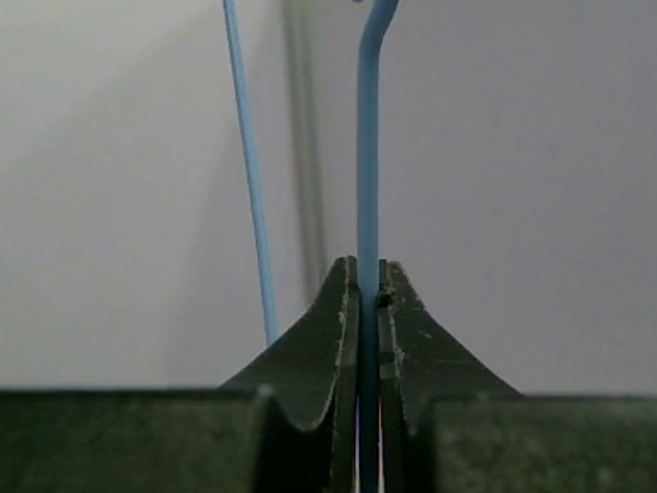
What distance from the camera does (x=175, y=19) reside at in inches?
31.36

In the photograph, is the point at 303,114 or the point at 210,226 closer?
the point at 210,226

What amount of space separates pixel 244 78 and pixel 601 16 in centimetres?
45.9

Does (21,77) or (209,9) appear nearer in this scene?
(21,77)

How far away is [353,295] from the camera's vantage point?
122mm

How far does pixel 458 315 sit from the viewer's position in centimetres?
85.1

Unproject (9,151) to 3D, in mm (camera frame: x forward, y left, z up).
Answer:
(655, 306, 93)

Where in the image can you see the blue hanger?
(366,122)

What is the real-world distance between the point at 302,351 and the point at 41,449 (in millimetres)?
62

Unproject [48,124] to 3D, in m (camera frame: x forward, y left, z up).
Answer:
(0.683, 0.282, 0.124)

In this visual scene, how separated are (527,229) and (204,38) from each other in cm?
46.7

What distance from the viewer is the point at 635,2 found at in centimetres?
65.4

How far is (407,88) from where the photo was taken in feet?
2.813

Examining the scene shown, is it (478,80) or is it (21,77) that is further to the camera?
(478,80)

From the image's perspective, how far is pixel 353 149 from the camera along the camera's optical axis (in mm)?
940

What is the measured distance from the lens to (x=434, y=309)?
2.865ft

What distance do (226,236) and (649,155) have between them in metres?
0.518

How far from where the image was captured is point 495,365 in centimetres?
82.2
